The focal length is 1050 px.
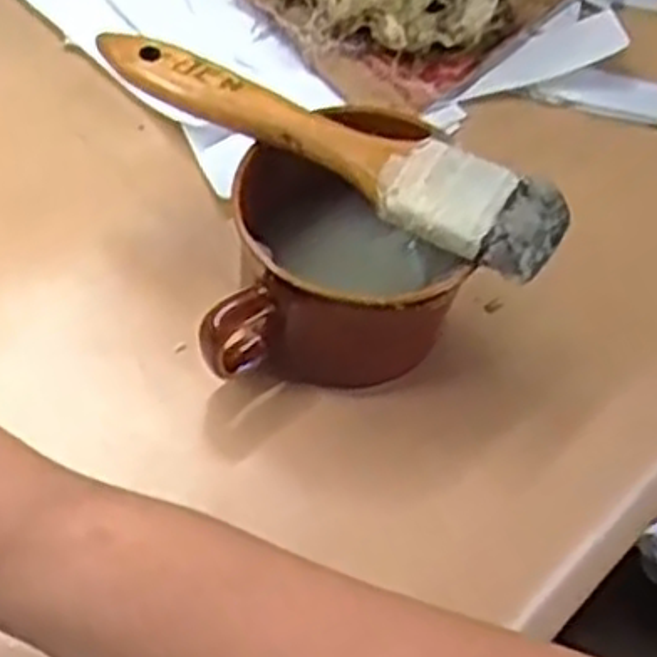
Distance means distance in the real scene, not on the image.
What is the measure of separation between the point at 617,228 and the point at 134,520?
0.278 metres

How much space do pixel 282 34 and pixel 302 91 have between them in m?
0.028

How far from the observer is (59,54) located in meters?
0.478

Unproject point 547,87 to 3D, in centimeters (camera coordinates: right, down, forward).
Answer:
(9.4, -10.5, 50.8)

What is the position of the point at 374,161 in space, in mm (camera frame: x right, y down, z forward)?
(14, -54, 365)

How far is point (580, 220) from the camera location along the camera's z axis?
1.485 feet

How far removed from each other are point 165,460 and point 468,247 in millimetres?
126

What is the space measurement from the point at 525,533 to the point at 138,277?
177 millimetres

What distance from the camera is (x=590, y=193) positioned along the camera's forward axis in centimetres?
46.3

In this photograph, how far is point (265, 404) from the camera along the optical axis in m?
0.394

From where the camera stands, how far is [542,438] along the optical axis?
0.393 metres

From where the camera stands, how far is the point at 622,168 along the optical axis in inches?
18.50

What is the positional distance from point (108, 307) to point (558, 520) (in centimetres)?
18.6

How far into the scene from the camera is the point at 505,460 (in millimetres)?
386

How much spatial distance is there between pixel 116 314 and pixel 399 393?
11.4 cm

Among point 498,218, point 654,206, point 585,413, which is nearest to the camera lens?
point 498,218

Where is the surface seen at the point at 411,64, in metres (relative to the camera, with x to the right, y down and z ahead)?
(0.034, -0.115, 0.495)

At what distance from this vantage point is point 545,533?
14.83 inches

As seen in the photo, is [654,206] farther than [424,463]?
Yes

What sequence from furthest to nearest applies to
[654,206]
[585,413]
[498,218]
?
[654,206] → [585,413] → [498,218]

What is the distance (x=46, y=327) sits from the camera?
40.4cm
